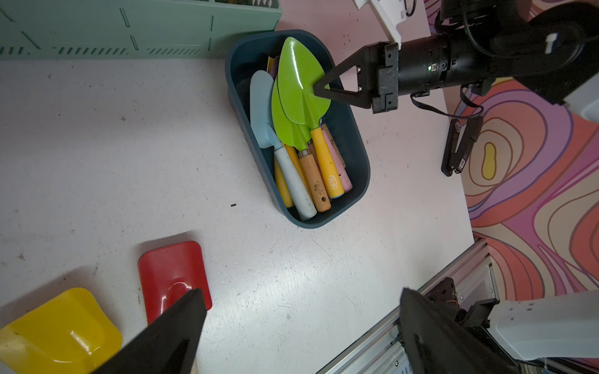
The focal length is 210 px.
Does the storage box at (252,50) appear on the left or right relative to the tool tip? left
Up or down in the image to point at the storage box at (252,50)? up
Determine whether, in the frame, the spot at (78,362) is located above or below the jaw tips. below
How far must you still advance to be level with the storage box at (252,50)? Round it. 26 centimetres
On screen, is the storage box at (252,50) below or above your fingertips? above
